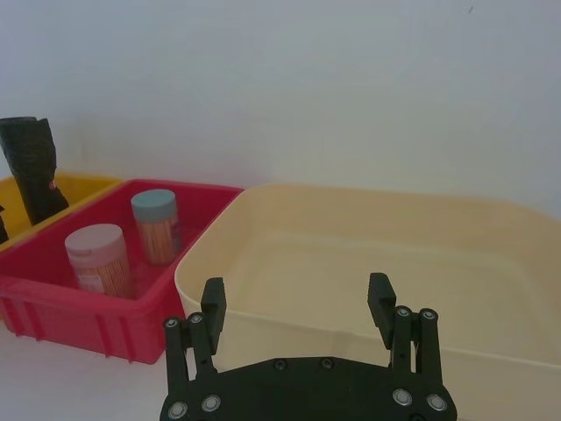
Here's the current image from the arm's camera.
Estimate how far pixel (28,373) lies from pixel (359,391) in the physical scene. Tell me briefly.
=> approx 306 mm
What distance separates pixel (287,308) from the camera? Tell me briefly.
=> Around 355 mm.
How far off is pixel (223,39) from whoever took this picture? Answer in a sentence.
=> It's roughly 408 mm from the lens.
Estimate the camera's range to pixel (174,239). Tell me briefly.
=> Maybe 411 mm.
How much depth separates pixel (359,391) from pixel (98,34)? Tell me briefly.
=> Something like 341 mm.
